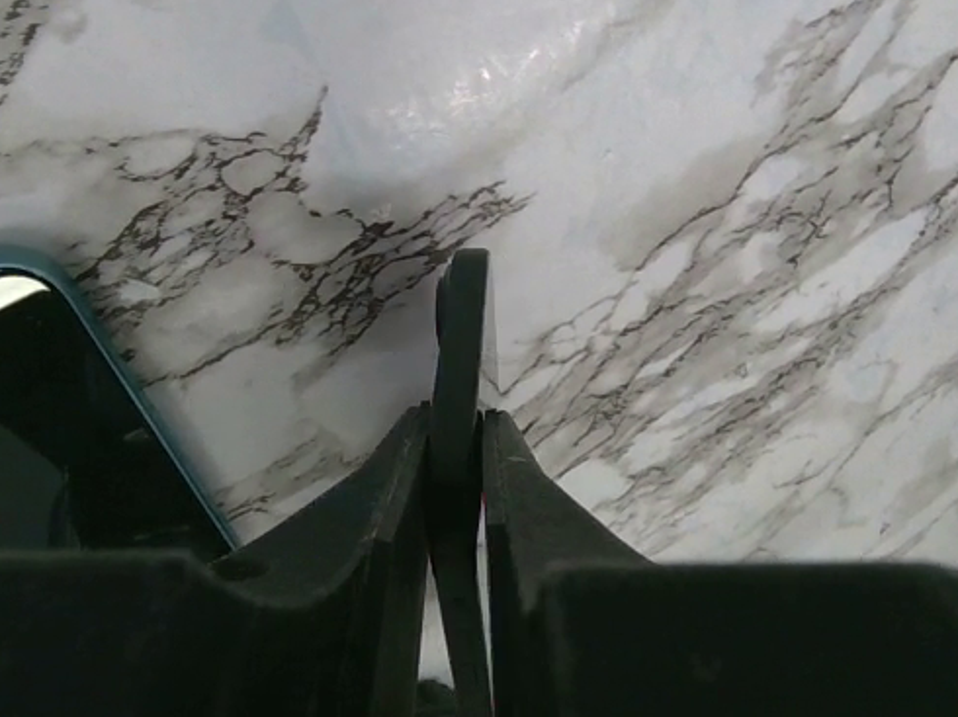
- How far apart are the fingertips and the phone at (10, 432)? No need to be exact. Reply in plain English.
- That's about 9 cm.
